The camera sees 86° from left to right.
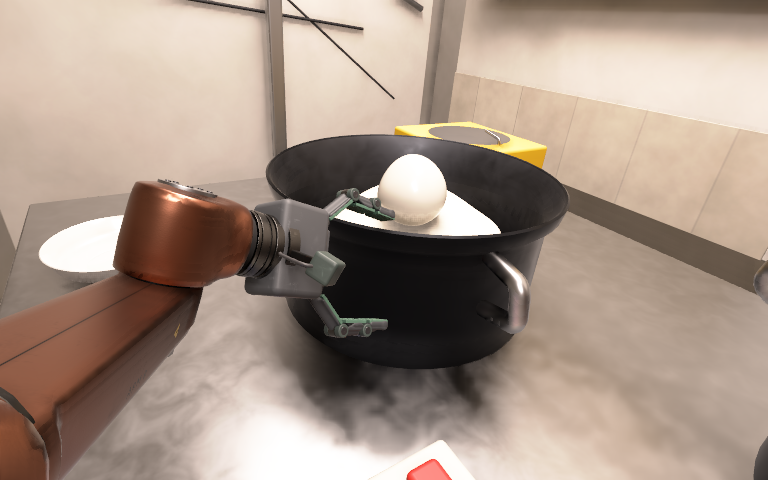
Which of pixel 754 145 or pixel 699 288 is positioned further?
pixel 754 145

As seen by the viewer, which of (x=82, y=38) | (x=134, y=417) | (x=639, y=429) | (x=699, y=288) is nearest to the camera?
(x=134, y=417)

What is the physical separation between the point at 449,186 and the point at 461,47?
1149 mm

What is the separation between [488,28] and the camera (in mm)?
1756

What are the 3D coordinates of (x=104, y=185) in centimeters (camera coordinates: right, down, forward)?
(-105.8, -20.6, 156.1)

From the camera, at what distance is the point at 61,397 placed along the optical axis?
0.483 ft

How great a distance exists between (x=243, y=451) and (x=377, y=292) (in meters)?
0.281

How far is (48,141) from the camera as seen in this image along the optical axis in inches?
55.75

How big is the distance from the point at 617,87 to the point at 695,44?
0.756 feet

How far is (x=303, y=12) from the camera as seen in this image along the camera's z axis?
65.57 inches

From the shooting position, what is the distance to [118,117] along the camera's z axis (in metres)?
1.492

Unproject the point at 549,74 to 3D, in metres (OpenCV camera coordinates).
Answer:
(0.624, -0.624, 1.555)

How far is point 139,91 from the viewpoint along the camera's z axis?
1492 mm

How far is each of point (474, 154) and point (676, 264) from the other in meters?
0.638

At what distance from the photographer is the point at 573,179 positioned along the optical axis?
1.548m

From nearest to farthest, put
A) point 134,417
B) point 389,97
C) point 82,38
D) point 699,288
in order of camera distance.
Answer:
point 134,417 → point 699,288 → point 82,38 → point 389,97

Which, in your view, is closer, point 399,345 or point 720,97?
point 399,345

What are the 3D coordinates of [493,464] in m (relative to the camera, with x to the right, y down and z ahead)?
(0.148, 0.303, 0.557)

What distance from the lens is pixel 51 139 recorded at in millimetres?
1418

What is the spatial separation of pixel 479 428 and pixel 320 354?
28.5 centimetres

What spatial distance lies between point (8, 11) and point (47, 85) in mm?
214

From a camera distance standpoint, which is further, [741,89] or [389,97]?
[389,97]

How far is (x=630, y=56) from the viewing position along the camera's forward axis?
4.281ft
